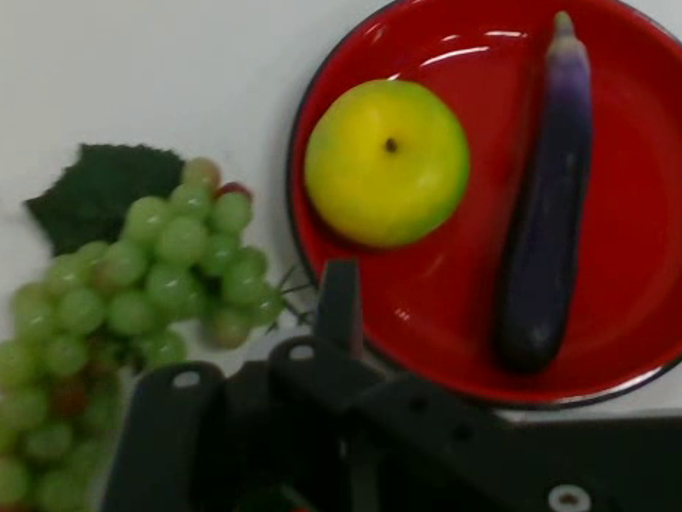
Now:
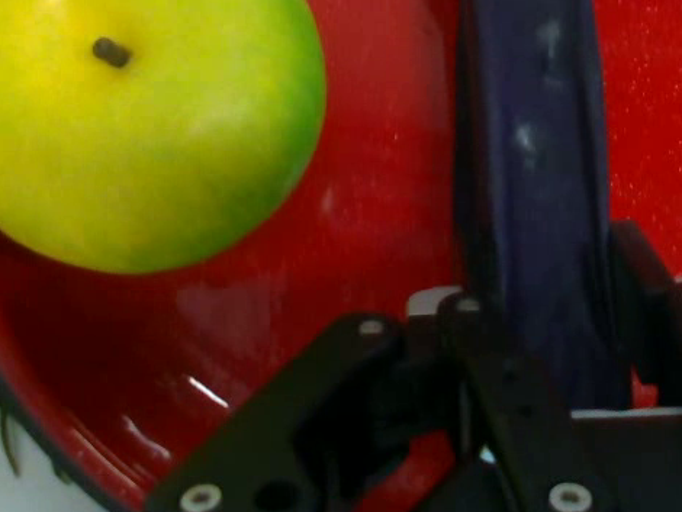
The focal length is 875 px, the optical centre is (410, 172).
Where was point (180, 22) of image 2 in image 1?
[420, 137]
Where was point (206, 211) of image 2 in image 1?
[420, 215]
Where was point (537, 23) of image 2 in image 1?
[564, 154]
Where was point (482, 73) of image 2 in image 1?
[538, 174]
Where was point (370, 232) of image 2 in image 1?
[475, 252]
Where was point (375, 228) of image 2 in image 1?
[477, 250]
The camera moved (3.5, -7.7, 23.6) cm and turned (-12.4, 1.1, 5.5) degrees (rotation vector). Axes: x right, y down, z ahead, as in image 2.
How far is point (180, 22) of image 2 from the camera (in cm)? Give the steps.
Match in image 1: (420, 137)
Lens distortion: small
Corrected for the turn = (420, 137) rotated by (12.4, -1.1, -5.5) degrees = (390, -57)
Parallax in x = 390 - 180 = 210 px
Pixels from centre = 390 - 410 = -20 px
Depth = (focal length · move right - pixels from centre · move ahead) / parallax = (875 · 3.5 - (-20) · 23.6) / 210 = (3062.5 - (-472)) / 210 = 3534.5 / 210 = 16.8 cm
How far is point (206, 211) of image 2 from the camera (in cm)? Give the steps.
Match in image 1: (420, 215)
Lens distortion: small
Corrected for the turn = (420, 215) rotated by (12.4, -1.1, -5.5) degrees = (398, 24)
Parallax in x = 398 - 206 = 192 px
Pixels from centre = 398 - 410 = -12 px
Depth = (focal length · move right - pixels from centre · move ahead) / parallax = (875 · 3.5 - (-12) · 23.6) / 192 = (3062.5 - (-283.2)) / 192 = 3345.7 / 192 = 17.4 cm
